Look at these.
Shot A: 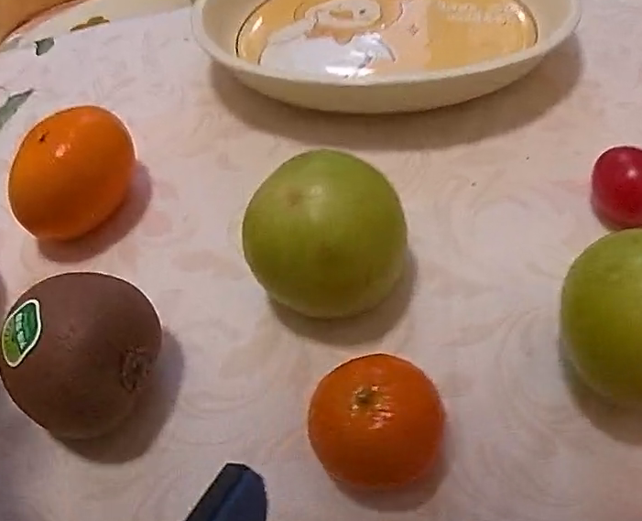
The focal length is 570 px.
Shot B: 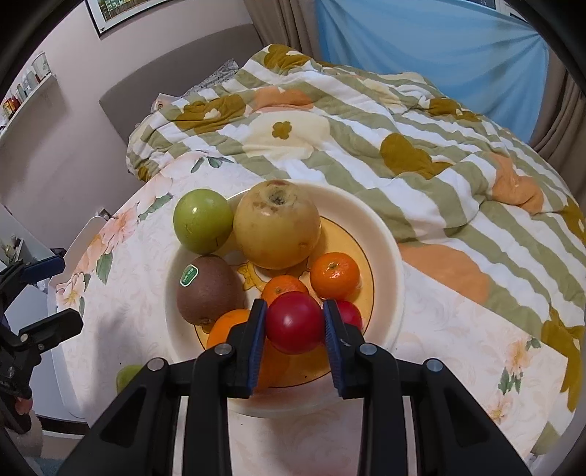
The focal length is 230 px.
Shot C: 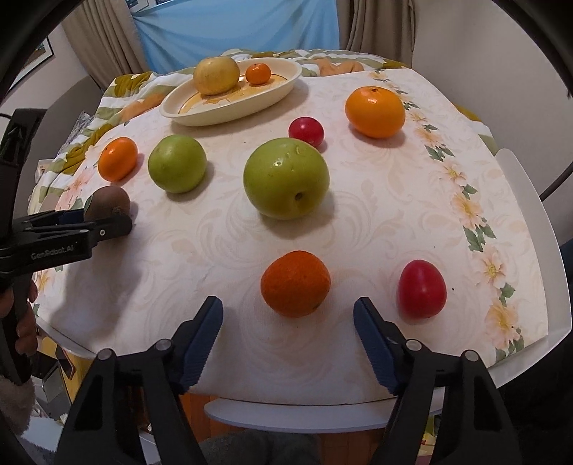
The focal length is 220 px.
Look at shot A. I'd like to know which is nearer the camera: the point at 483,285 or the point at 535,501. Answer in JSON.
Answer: {"answer": "point at 535,501"}
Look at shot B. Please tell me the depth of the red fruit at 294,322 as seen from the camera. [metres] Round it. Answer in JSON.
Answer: {"answer_m": 0.10}
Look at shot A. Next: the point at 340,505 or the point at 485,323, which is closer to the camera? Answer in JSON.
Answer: {"answer": "point at 340,505"}
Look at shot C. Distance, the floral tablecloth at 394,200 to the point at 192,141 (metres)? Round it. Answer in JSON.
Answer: {"answer_m": 0.17}
